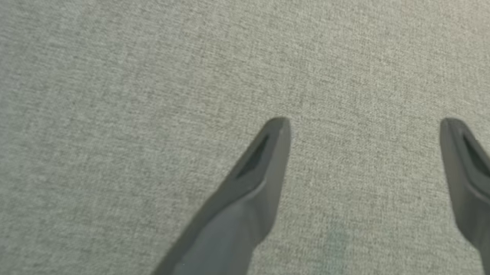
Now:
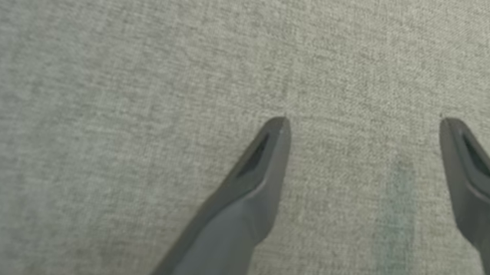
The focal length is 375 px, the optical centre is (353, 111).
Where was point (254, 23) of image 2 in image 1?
[281, 58]
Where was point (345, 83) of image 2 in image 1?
[340, 98]
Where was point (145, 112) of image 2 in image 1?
[214, 112]
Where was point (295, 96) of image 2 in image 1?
[307, 105]
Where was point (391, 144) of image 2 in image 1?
[372, 140]
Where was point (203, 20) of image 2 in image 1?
[249, 56]
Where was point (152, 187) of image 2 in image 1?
[218, 157]
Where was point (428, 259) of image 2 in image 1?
[397, 218]
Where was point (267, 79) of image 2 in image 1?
[289, 94]
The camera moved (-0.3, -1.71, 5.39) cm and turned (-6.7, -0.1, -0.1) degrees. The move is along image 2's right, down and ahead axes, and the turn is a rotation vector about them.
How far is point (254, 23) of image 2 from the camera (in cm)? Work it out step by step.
Match in image 1: (281, 58)
Lens distortion: small
Without the rotation = (281, 58) rotated by (6.7, 0.1, 0.1) degrees = (280, 12)
Parallax in x = 280 - 254 = 26 px
Pixels from centre = 280 - 353 = -73 px
Depth = (focal length * move right - pixels from centre * move ahead) / parallax = (375 * (-0.3) - (-73) * 5.39) / 26 = (-112.5 - (-393.47)) / 26 = 280.97 / 26 = 10.8 cm
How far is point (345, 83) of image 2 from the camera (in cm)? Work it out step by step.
Match in image 1: (340, 98)
Lens distortion: small
Without the rotation = (340, 98) rotated by (6.7, 0.1, 0.1) degrees = (341, 54)
Parallax in y = 54 - 83 = -29 px
Pixels from centre = 54 - 111 = -57 px
Depth = (focal length * move down - pixels from centre * move ahead) / parallax = (375 * (-1.71) - (-57) * 5.39) / (-29) = (-641.25 - (-307.23)) / (-29) = -334.02 / (-29) = 11.5 cm
